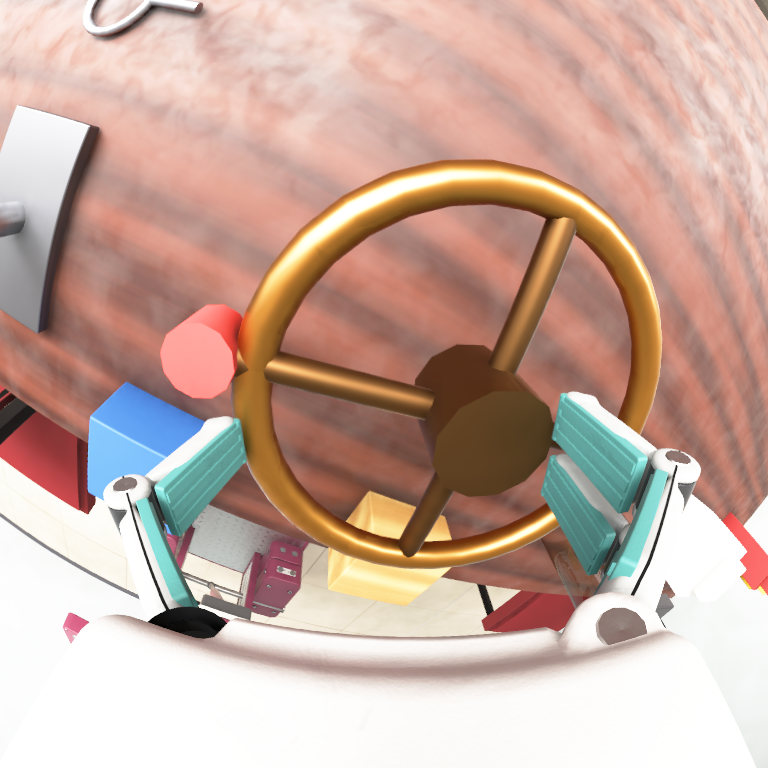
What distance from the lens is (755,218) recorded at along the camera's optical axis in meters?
0.23

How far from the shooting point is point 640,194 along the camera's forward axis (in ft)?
0.73

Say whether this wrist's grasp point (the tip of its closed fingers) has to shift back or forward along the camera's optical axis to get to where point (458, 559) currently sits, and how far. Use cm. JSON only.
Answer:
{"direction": "forward", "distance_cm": 4.7}

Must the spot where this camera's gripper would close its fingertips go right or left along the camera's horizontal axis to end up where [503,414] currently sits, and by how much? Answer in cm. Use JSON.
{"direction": "right", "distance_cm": 3.6}

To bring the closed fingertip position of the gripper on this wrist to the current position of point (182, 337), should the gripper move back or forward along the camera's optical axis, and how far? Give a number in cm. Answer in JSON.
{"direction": "back", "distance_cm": 2.4}

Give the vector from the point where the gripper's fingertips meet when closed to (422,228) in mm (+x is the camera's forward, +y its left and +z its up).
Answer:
(101, -22, 128)

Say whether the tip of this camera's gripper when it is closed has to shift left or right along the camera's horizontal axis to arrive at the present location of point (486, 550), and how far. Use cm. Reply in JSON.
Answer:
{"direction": "right", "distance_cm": 5.1}

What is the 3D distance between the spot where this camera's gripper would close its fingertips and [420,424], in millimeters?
21

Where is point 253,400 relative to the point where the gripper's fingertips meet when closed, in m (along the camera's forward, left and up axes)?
(-0.006, 0.051, 0.016)

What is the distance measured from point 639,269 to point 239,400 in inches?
6.32

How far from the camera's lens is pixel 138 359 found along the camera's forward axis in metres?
0.25

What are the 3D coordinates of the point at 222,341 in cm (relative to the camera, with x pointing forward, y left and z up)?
(10.7, 5.2, 1.4)

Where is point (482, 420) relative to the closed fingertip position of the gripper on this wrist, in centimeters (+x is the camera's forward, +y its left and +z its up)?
(-1.1, -2.9, 1.0)

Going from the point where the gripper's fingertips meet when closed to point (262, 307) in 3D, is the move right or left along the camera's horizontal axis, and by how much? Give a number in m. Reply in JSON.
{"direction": "left", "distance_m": 0.043}

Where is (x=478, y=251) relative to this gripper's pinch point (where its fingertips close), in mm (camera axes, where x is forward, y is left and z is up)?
(110, -63, 116)

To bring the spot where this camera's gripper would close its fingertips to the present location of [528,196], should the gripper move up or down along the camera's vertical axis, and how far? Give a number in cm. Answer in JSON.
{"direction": "up", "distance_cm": 8.3}

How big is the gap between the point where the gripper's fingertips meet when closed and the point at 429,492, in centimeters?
4.2

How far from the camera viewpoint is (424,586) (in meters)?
0.31

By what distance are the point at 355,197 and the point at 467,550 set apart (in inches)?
6.84

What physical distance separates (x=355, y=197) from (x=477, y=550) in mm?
176
